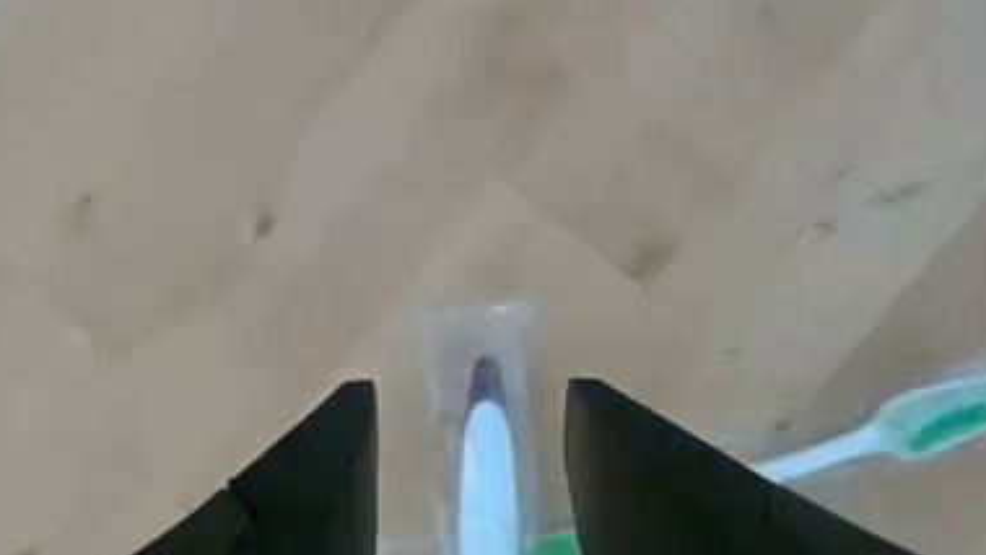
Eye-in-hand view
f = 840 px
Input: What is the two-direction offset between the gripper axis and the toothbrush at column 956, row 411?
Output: Right by 12.2 centimetres and down by 4.3 centimetres.
